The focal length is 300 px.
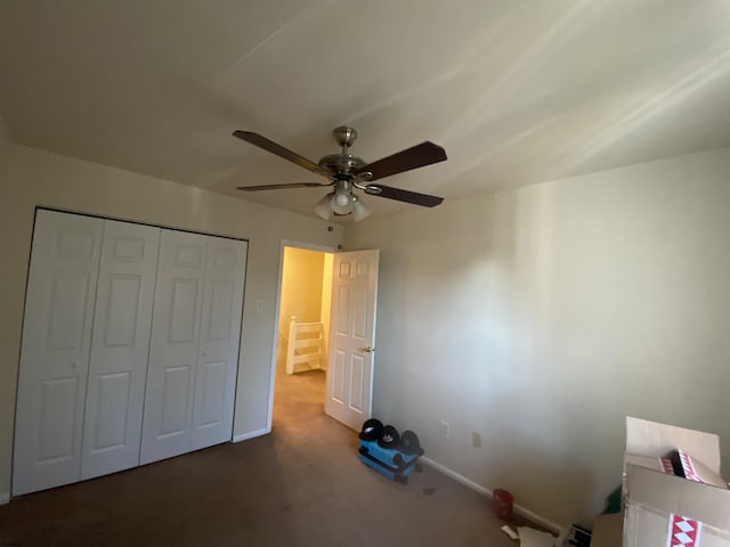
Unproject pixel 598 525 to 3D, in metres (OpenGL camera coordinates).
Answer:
(1.16, -1.26, -1.51)

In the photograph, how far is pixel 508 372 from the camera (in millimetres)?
2395

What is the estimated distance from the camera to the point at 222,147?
6.51ft

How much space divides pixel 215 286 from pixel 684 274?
3.51m

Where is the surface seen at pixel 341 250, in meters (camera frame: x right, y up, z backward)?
(-0.30, 0.30, -3.92)

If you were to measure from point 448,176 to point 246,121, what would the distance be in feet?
4.61

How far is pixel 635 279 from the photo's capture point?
189 cm

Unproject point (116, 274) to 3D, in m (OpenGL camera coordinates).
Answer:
(-2.02, 0.00, -2.47)

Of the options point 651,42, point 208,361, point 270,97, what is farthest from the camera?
point 208,361

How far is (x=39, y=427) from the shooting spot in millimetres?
2193

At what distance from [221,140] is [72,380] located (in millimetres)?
2149

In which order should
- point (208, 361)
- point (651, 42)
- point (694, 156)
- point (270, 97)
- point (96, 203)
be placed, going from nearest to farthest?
point (651, 42), point (270, 97), point (694, 156), point (96, 203), point (208, 361)

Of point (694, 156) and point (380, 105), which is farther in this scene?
point (694, 156)

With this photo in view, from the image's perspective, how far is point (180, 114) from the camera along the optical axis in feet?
5.33

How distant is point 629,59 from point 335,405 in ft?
12.2

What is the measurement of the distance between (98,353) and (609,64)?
3.58 m

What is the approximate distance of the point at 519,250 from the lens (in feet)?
7.86

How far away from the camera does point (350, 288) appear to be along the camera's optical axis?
3.59m

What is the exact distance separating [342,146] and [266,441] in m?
2.96

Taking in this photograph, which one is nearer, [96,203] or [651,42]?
[651,42]

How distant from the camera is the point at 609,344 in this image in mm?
1960

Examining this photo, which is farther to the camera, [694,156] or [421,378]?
[421,378]

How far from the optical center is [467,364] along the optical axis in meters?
2.64
